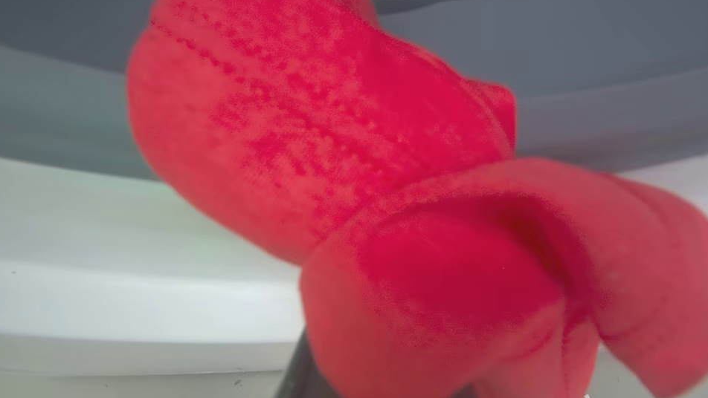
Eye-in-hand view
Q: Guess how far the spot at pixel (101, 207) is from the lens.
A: 4.3 inches.
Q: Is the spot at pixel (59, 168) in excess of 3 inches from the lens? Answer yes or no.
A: Yes.
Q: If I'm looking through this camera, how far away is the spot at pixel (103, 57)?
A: 3.0 inches.
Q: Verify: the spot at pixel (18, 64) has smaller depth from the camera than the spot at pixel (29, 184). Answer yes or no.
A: Yes.
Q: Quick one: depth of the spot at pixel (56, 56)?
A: 2.8 inches.
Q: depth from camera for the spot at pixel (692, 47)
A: 3.2 inches.
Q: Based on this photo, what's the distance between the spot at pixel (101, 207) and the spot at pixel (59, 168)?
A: 0.7 inches.
